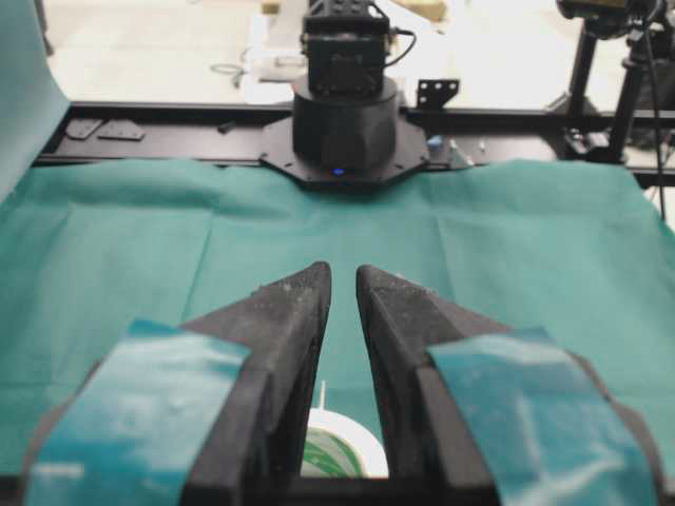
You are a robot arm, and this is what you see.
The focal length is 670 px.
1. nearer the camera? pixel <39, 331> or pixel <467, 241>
pixel <39, 331>
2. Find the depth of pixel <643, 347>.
approximately 58.0 cm
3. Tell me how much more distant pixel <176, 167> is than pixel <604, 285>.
approximately 15.3 cm
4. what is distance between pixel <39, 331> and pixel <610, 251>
approximately 56.4 cm
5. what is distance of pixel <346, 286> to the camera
approximately 64.0 cm
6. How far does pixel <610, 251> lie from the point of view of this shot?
approximately 70.4 cm
